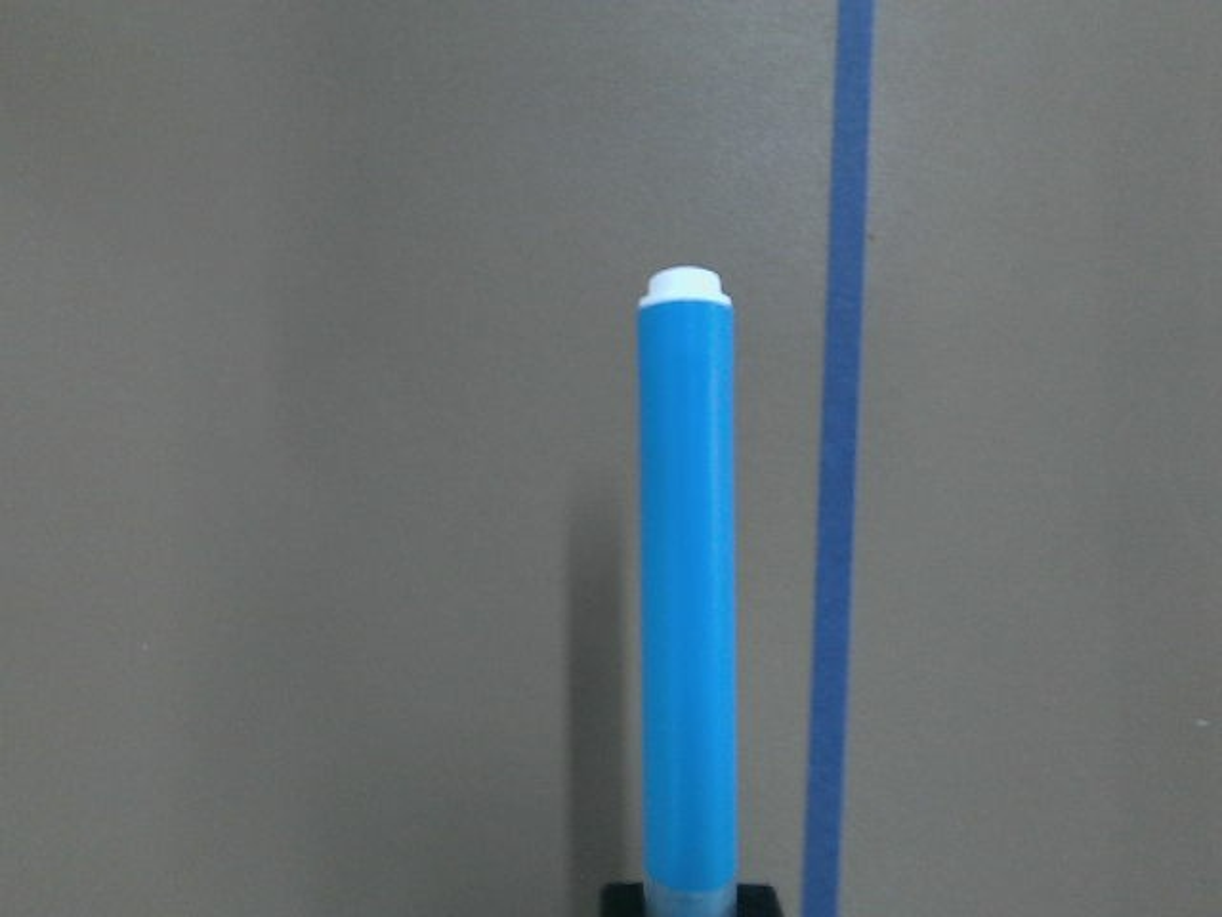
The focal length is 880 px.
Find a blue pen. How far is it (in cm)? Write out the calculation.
Position in the image: (684, 319)
Edges: (642, 592), (734, 591)
Apparent size = sqrt((734 - 642)**2 + (592 - 591)**2) = 92 px
True size ~ 1.6 cm
Depth = focal length * true size / apparent size = 880 * 1.6 / 92 = 15.3 cm
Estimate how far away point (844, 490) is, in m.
0.244
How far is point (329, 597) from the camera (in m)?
0.249
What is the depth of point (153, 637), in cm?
25.0
